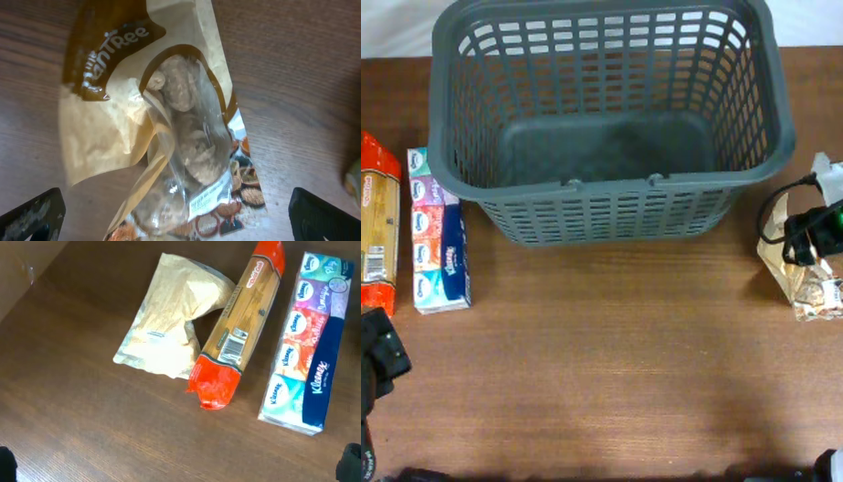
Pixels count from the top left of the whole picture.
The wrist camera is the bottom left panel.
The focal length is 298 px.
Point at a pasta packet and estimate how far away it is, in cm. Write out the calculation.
Location: (240, 330)
Edges: (224, 308), (262, 327)
Size in pixels = sqrt((262 - 224)**2 + (327 - 308)**2) = 42 px
True size ~ 6.5 cm
Distance = focal length * true size / size in pixels = 298 * 6.5 / 42 = 46.1 cm
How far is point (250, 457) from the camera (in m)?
0.392
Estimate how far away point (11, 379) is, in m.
0.495
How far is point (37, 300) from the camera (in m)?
0.565
